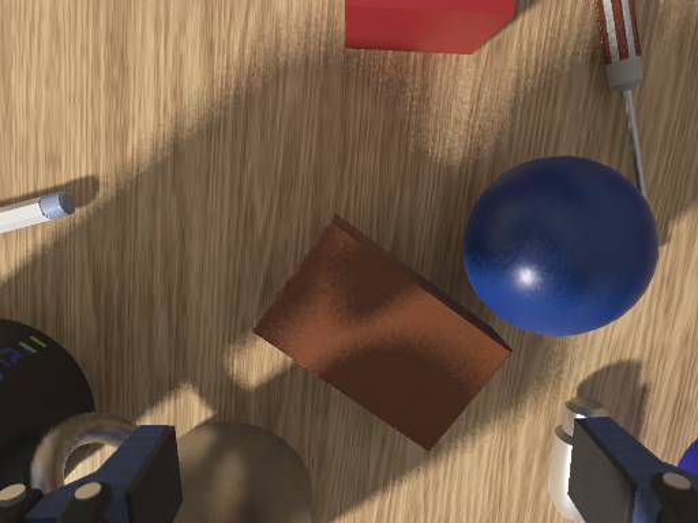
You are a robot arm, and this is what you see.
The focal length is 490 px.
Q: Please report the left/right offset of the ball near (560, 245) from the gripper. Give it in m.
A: Right: 0.049 m.
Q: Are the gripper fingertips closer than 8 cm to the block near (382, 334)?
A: Yes.
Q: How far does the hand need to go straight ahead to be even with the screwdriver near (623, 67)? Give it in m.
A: 0.062 m.
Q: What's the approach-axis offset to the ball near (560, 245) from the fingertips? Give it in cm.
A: 1.5 cm.
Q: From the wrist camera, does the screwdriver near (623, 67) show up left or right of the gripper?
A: Right.
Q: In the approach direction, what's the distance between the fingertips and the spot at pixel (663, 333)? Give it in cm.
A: 6.8 cm.
